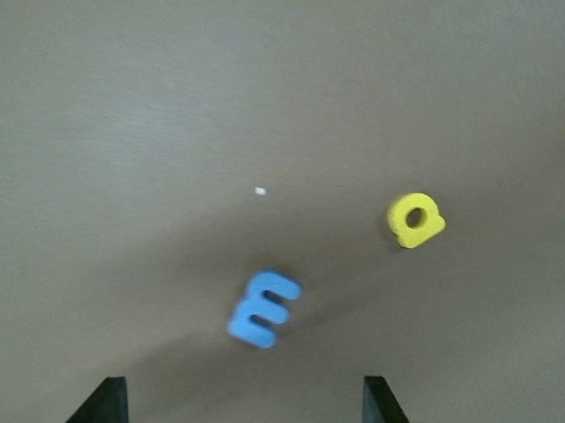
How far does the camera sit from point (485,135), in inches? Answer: I'd say 8.6 in.
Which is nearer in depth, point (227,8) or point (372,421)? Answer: Point (372,421) is closer to the camera.
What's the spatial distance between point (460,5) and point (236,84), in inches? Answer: It's about 4.8 in.
